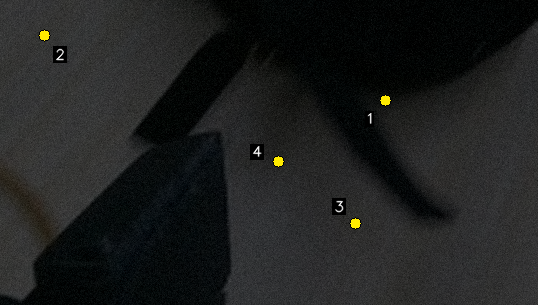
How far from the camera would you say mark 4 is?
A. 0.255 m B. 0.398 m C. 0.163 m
A
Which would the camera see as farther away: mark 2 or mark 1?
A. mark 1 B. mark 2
B
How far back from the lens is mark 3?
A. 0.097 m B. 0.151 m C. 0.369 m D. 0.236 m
D
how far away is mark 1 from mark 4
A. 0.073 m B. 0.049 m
B
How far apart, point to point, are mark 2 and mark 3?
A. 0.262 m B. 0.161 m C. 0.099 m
B
